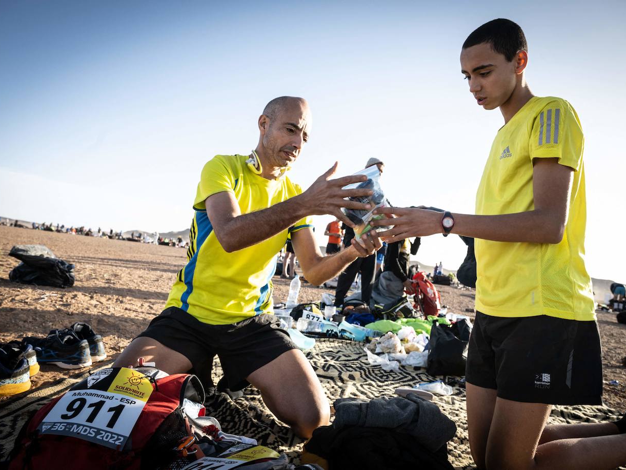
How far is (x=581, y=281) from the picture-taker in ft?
7.06

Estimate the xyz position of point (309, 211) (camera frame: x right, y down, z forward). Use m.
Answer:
(-0.02, -0.17, 2.55)

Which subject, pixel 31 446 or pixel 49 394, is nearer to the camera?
pixel 31 446

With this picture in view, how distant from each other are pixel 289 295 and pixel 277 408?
5608 mm

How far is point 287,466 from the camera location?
164 centimetres

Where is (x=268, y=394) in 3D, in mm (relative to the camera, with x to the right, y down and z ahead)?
(-343, 1244, 2799)

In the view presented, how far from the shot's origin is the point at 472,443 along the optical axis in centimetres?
258

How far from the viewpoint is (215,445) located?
1959mm

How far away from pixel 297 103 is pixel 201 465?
109 inches

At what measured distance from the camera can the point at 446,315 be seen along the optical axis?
8.85m

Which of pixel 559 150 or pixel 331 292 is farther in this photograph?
pixel 331 292

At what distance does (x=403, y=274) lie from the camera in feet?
25.5

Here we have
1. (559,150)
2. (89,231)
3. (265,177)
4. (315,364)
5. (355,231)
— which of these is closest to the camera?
(559,150)

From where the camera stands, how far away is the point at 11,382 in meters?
3.09

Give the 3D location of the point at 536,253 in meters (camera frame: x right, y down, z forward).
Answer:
(1.36, 0.11, 2.16)

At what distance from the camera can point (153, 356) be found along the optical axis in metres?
2.69

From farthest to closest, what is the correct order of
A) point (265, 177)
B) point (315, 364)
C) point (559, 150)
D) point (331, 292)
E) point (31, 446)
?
point (331, 292) → point (315, 364) → point (265, 177) → point (559, 150) → point (31, 446)

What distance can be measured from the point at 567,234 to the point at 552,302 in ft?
1.43

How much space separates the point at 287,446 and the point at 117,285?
8735mm

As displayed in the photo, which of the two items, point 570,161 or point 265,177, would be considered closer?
point 570,161

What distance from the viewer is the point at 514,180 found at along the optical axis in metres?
2.30

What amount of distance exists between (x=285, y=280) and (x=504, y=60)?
13835 mm

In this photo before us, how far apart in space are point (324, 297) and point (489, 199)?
6.77 m
